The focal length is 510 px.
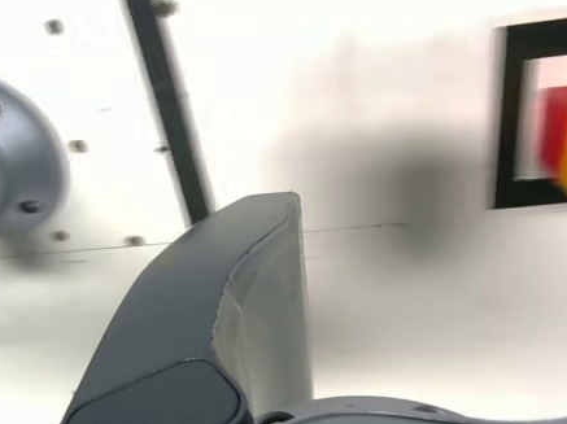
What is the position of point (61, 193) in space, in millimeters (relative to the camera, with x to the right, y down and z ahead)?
(-140, -11, 324)

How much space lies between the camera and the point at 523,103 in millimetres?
278

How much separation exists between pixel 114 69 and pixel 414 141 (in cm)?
17.3

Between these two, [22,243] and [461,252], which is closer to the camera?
[461,252]

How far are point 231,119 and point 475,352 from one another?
0.242 meters

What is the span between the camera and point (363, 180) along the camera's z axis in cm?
30.7

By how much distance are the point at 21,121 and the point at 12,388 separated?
0.252m

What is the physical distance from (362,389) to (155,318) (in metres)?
0.343

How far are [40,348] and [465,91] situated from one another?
35.9 centimetres

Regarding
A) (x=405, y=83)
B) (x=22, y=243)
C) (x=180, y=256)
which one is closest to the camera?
(x=180, y=256)

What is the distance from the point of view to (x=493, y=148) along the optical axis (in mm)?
291

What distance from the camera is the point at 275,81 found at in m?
0.283

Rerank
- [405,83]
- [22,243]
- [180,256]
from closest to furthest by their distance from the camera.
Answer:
[180,256]
[405,83]
[22,243]

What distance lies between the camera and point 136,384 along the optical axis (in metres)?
0.072

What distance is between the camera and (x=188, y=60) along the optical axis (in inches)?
11.07

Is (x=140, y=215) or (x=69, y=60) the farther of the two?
(x=140, y=215)

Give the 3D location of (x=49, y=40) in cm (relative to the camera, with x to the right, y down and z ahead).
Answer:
(-12.6, -9.2, 28.2)

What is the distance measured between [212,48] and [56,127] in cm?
10.7

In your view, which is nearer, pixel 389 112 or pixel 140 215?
pixel 389 112

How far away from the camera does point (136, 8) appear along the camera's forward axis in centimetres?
27.1

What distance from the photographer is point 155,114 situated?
0.975 ft

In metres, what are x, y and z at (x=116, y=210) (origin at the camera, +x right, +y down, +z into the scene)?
(-0.108, 0.000, 0.330)

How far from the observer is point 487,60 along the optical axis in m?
0.269
